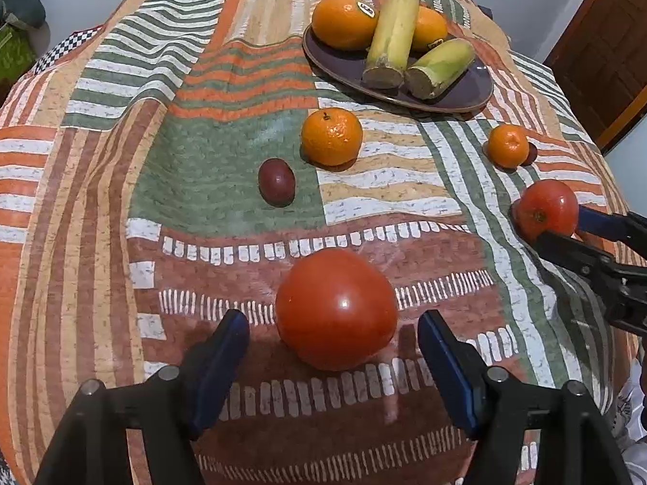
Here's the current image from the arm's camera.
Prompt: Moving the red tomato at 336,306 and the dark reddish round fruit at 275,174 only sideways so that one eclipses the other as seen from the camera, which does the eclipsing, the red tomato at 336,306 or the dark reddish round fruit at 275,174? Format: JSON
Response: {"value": "the red tomato"}

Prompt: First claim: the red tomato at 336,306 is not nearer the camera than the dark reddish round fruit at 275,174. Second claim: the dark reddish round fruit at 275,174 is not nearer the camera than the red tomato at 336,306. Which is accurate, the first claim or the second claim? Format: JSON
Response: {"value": "the second claim"}

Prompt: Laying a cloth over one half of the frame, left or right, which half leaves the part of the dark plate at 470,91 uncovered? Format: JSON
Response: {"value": "left"}

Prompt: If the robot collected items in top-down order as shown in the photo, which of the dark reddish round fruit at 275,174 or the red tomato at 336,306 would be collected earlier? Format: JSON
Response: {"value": "the dark reddish round fruit"}

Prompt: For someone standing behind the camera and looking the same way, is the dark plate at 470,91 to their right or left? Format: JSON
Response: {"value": "right"}

